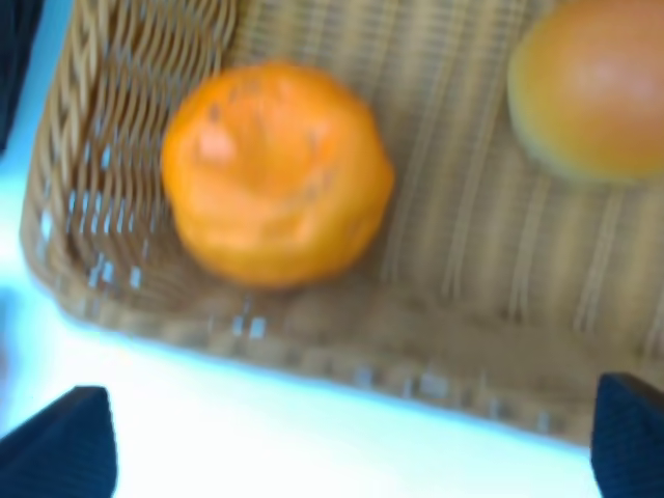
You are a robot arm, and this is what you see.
**Question:** How far ahead along the tool axis is the tan basket seen at 510,284 from the TCP (cm)? Tell me briefly.
**Answer:** Close to 11.9 cm.

**Question:** If the end effector travels 40 cm straight along where it's pointed, does it stop short of the dark basket seen at 19,42? True or false?
**Answer:** false

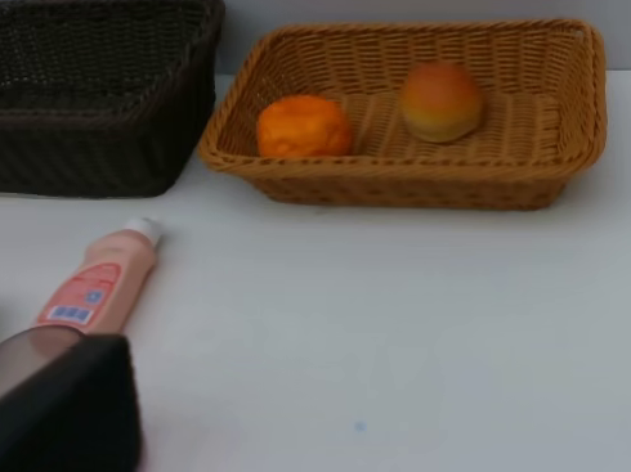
**Question:** How far ahead along the tool axis is the pink bottle from the TCP (cm)? Tell me briefly.
**Answer:** Close to 33.9 cm.

